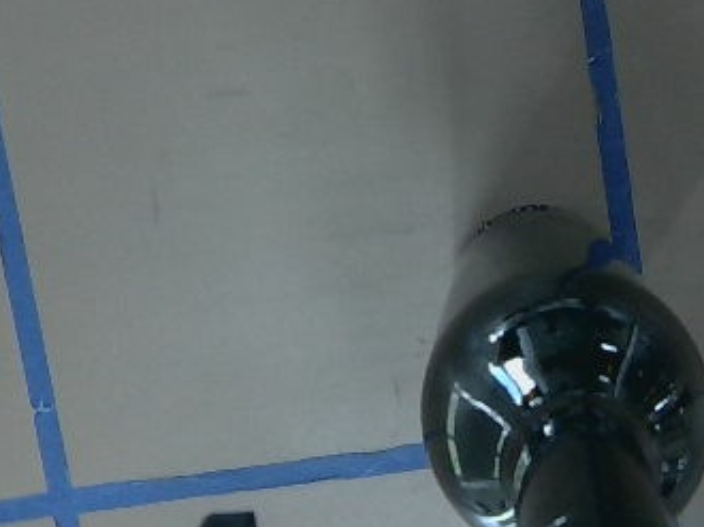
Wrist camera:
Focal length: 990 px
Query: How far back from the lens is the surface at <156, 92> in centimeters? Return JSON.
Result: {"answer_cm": 39.2}
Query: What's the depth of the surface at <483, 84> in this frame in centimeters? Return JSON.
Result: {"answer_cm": 37.5}
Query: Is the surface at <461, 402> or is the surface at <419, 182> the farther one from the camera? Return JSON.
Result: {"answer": "surface at <419, 182>"}
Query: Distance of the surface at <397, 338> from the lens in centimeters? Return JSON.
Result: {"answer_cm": 39.9}
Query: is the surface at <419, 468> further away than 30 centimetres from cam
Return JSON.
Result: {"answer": true}
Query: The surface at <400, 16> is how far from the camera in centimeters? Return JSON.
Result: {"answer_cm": 37.4}
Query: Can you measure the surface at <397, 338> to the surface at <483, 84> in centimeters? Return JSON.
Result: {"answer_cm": 10.7}
